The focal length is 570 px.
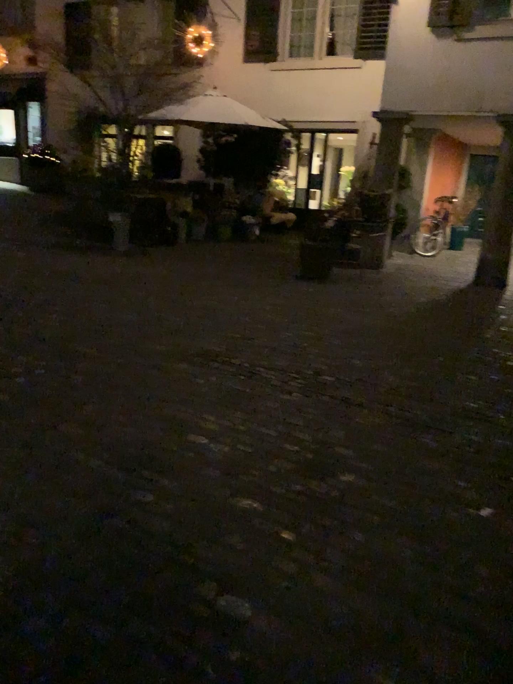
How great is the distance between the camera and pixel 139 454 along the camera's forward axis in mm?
2600

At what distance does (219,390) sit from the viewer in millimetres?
3441

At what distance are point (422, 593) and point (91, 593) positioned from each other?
106 centimetres

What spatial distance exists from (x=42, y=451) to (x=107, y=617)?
1035 mm

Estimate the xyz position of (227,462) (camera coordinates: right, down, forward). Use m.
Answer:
(-0.13, 0.59, 2.63)

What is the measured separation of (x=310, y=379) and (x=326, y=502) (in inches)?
57.4

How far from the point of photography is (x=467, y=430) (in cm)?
326

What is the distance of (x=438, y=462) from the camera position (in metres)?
2.85

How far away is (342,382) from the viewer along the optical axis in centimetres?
379

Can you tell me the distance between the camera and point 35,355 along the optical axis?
363 centimetres

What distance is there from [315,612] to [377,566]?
34 cm

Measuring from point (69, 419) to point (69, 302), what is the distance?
2.30 m

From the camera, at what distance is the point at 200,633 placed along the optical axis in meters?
1.66

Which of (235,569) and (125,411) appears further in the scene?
(125,411)

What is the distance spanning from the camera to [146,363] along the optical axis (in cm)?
373

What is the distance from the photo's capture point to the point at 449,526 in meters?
2.28

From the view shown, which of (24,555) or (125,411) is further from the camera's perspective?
(125,411)

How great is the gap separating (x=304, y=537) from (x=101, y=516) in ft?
2.50

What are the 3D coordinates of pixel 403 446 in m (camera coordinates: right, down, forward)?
(0.78, 0.59, 2.98)

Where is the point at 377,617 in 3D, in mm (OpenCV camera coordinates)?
(376, 877, 1759)
